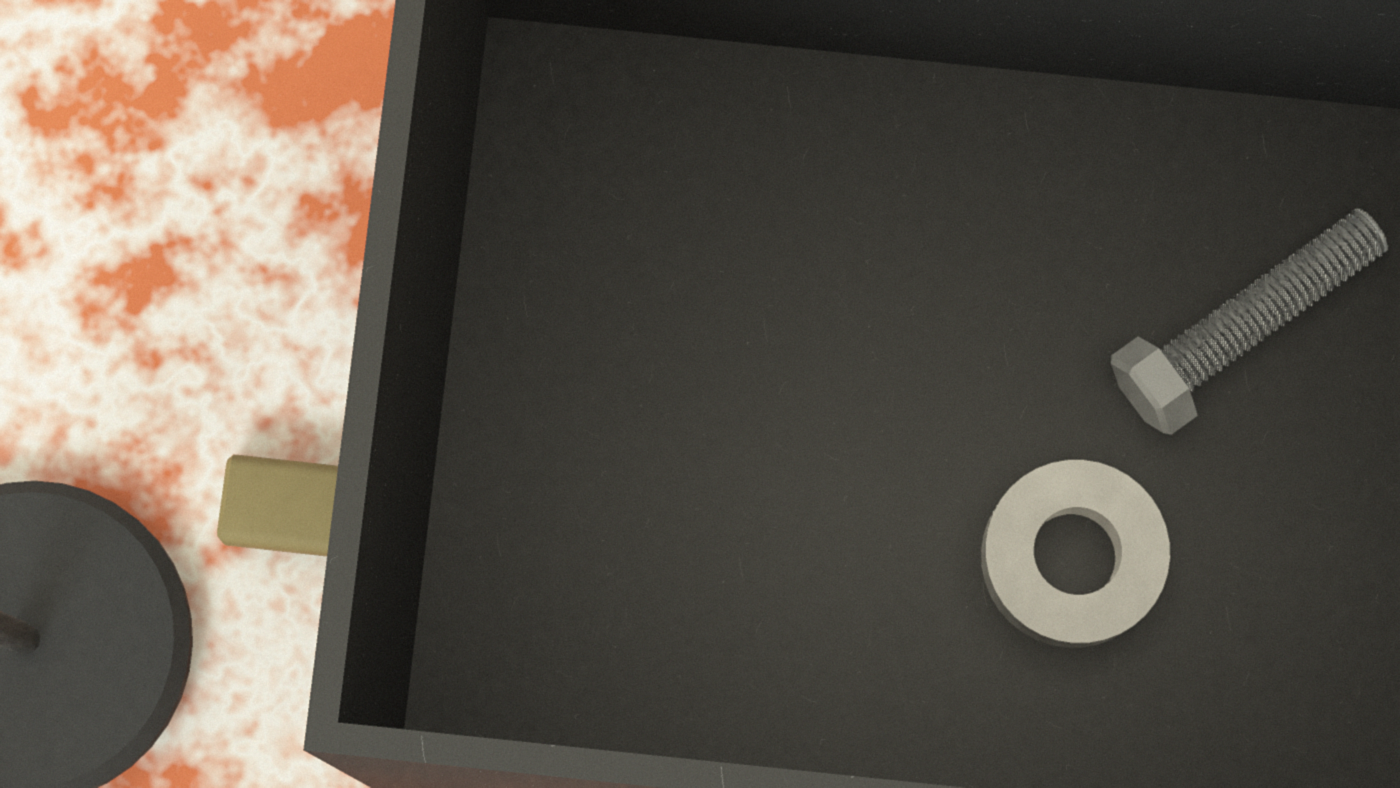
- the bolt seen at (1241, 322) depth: 1200 mm
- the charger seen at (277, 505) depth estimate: 1194 mm
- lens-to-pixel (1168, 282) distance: 1226 mm
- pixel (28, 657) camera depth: 1185 mm
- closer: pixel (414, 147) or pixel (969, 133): pixel (414, 147)
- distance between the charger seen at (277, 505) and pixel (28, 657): 104 mm
